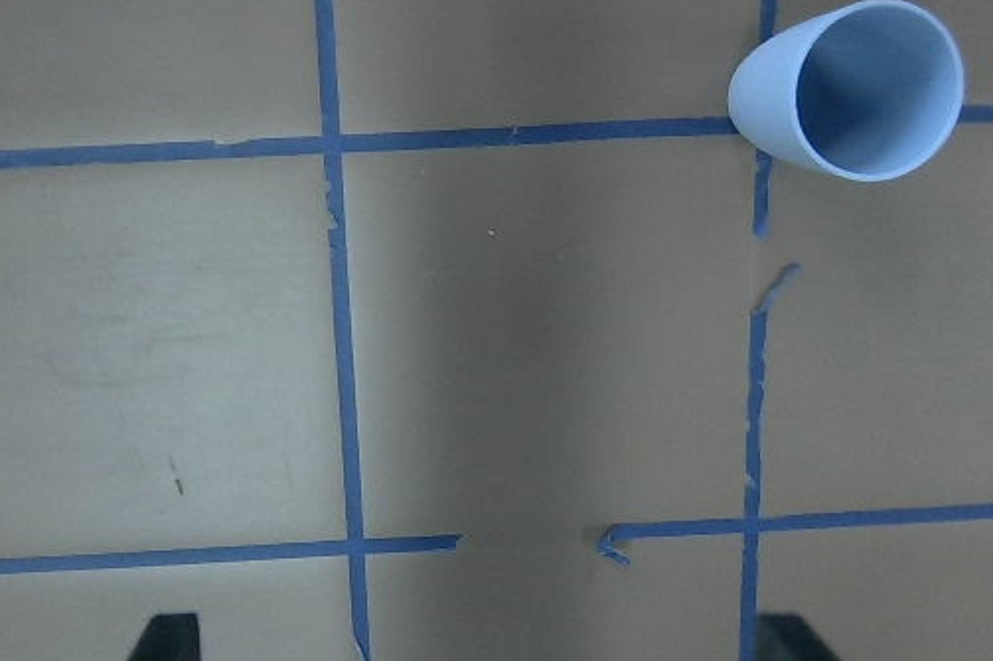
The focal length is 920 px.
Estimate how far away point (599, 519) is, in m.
0.550
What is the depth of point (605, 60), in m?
0.507
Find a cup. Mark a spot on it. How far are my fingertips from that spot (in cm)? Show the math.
Where the fingertips would meet: pixel (469, 637), depth: about 16.0 cm
Cup: pixel (851, 97), depth: about 48.0 cm
Ahead = object depth - fingertip depth = 48.0 - 16.0 = 32.0 cm
Right of the fingertips: about 22.6 cm
Down from the fingertips: about -16.9 cm
Distance = sqrt(ahead^2 + right^2 + down^2) = sqrt(32.0^2 + 22.6^2 + (-16.9)^2) = 42.7 cm
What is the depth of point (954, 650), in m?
0.569
